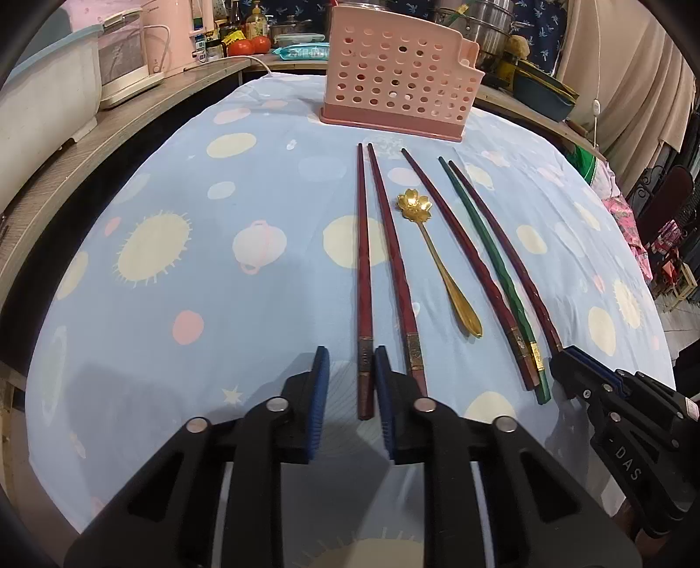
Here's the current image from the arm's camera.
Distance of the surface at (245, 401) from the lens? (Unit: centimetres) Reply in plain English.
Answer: The camera is separated from the surface at (245, 401) by 11.0 centimeters.
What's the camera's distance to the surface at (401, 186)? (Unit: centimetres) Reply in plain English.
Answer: Seen from the camera, the surface at (401, 186) lies at a depth of 21.2 centimeters.
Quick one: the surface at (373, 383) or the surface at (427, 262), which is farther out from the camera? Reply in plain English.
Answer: Of the pair the surface at (427, 262) and the surface at (373, 383), the one farther out is the surface at (427, 262).
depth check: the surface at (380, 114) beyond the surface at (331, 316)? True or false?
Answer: true
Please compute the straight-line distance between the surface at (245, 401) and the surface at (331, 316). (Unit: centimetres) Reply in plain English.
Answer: The segment joining the surface at (245, 401) and the surface at (331, 316) has a length of 6.2 centimeters.
